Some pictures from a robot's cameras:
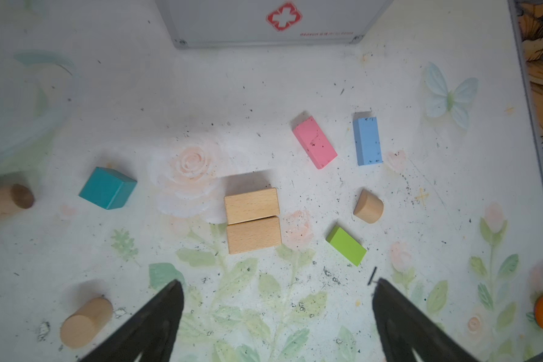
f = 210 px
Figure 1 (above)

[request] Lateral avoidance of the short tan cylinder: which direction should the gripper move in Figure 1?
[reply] left
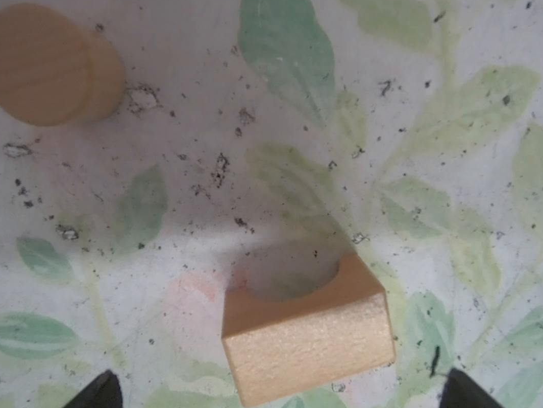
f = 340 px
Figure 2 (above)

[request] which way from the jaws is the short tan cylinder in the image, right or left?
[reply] left
